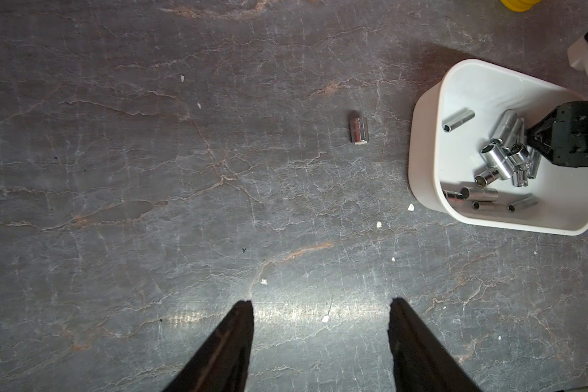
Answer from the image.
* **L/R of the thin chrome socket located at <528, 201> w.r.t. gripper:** right
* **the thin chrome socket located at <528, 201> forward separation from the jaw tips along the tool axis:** 22.6 cm
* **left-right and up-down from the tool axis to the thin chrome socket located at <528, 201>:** right by 29.4 cm, down by 9.8 cm
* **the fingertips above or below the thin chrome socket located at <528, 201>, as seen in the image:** below
